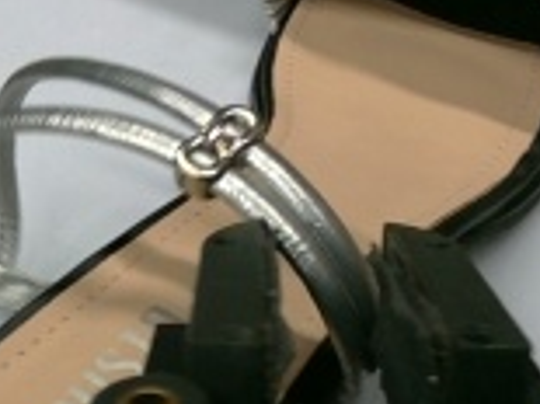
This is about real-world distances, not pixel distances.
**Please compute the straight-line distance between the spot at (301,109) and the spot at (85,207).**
0.064 m

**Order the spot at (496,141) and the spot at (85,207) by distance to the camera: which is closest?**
the spot at (496,141)

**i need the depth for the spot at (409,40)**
0.204 m

